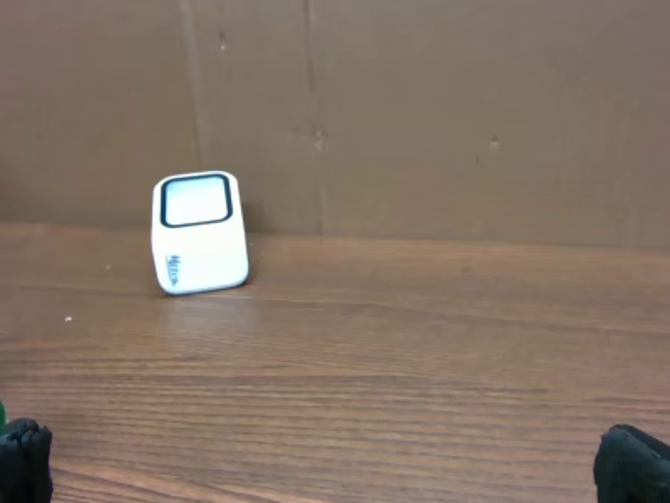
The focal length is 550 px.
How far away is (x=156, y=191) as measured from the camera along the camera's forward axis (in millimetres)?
572

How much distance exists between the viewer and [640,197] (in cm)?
55.6

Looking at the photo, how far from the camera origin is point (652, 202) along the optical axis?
55.4cm

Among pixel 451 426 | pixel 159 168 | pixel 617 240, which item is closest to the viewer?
pixel 451 426

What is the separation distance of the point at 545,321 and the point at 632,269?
0.146 metres

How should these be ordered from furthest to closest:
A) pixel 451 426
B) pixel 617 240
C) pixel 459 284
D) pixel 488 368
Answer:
pixel 617 240 > pixel 459 284 > pixel 488 368 > pixel 451 426

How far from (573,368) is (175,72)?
1.686 feet

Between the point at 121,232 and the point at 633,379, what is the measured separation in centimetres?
59.8

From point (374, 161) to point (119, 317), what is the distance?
31.1cm

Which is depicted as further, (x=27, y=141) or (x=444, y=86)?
(x=27, y=141)

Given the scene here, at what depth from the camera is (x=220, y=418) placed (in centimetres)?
37.5

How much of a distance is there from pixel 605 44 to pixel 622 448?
1.706 ft

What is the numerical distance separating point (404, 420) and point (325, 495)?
0.079 m

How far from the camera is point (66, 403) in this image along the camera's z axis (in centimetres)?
39.9

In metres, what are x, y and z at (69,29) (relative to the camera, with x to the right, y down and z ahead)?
(-0.311, -0.260, 0.632)

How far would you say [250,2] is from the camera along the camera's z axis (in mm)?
569

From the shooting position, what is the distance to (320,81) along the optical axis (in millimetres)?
586

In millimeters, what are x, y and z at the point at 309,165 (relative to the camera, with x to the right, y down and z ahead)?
(-30, -100, 630)

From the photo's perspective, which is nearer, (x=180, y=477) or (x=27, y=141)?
(x=180, y=477)

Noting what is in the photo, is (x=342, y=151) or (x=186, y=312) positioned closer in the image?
(x=186, y=312)

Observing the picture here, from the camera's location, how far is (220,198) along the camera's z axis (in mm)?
563

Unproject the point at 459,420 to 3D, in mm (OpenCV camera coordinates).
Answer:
(84, 113, 363)

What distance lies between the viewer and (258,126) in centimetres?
62.5
